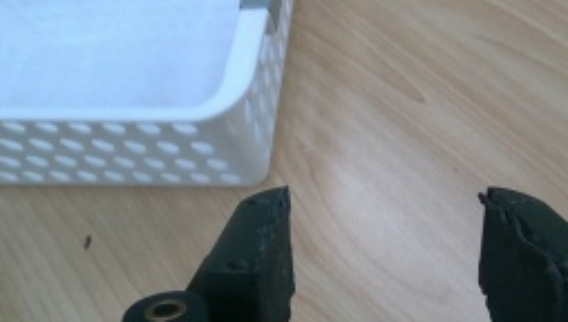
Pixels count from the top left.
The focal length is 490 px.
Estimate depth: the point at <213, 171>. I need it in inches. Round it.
Close to 9 in.
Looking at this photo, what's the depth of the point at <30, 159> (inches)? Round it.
Close to 9 in.
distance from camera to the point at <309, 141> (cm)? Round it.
Roughly 24 cm from the viewpoint.
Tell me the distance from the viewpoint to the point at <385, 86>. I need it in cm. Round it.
Looks like 24 cm.
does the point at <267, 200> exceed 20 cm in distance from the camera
no
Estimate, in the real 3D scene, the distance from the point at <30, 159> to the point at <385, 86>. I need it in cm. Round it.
Around 17 cm.
